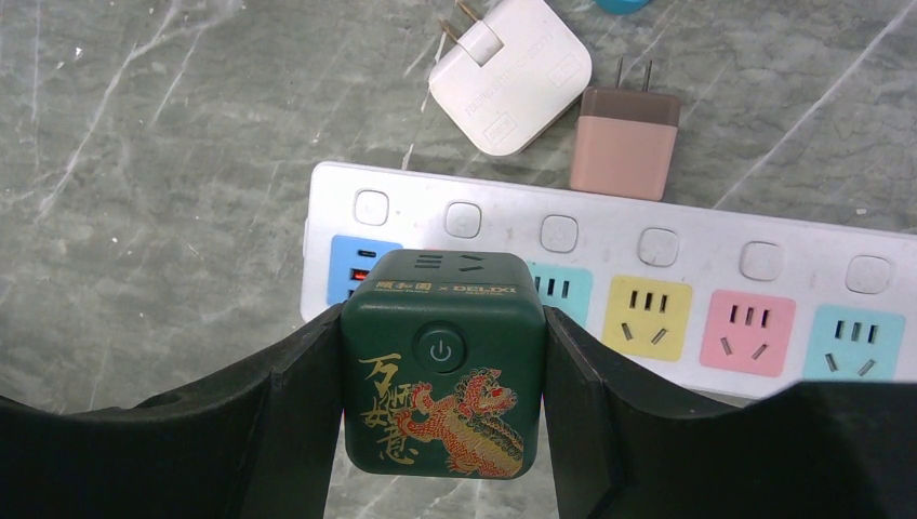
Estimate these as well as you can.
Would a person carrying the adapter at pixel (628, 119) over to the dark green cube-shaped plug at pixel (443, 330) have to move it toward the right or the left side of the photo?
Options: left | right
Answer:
left
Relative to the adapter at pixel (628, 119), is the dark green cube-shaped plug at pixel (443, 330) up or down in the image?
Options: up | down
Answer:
down
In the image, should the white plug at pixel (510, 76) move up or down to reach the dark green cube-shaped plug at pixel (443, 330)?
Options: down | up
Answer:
down
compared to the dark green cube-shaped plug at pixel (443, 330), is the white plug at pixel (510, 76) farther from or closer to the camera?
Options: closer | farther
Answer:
farther
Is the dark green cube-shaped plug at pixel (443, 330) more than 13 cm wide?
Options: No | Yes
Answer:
No
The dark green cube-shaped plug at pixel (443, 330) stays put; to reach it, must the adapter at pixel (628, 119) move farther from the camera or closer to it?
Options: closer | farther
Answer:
closer
